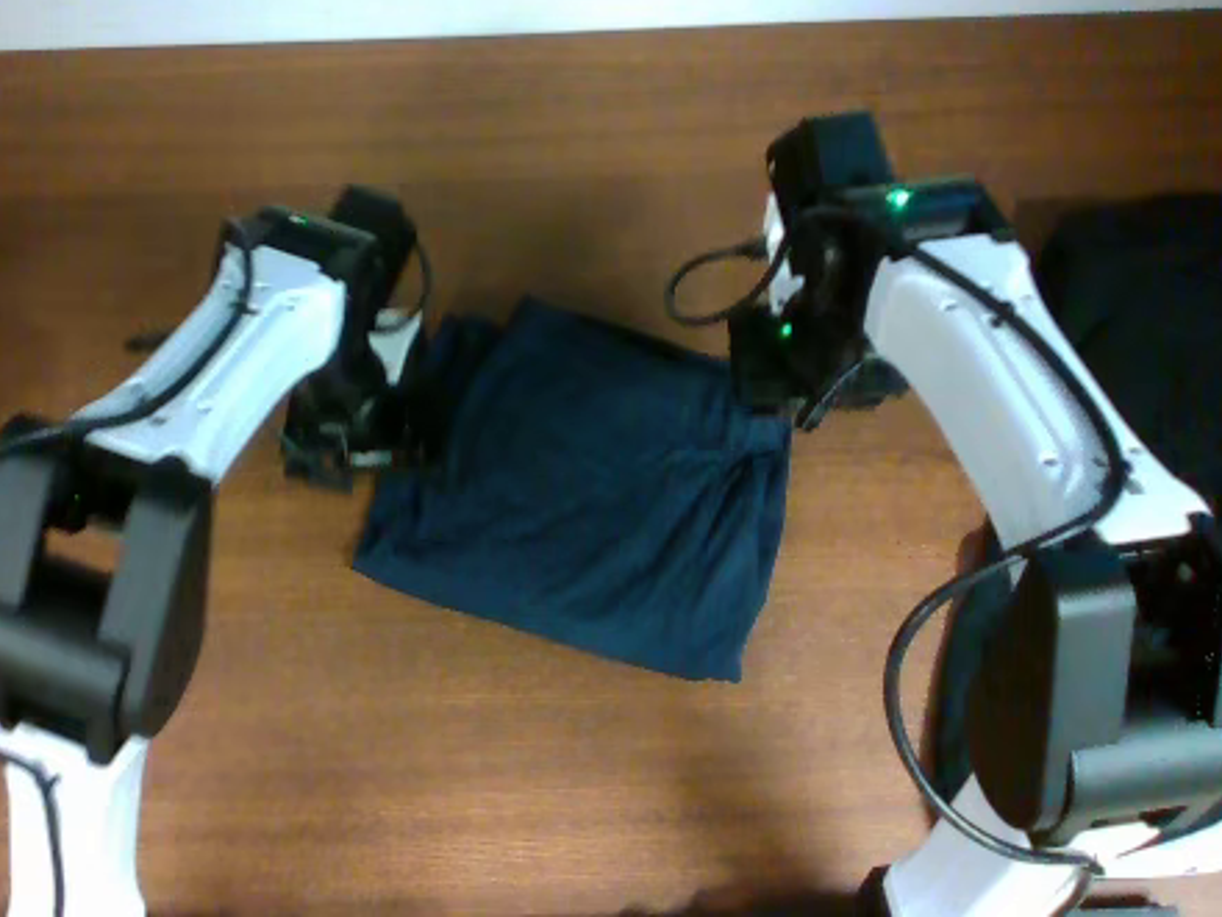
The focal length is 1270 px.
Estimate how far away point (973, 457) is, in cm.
54.8
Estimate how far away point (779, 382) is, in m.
0.78
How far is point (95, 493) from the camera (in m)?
0.54
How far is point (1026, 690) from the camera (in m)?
0.48
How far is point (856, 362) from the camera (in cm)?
73.2
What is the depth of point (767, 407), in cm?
79.3
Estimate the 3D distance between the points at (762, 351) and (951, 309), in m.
0.22
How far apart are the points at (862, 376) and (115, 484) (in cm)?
46.6
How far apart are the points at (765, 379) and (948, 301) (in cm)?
21.8
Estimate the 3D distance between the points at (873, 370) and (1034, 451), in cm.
27.8
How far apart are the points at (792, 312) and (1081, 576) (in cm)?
30.5
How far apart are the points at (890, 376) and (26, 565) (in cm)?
52.0
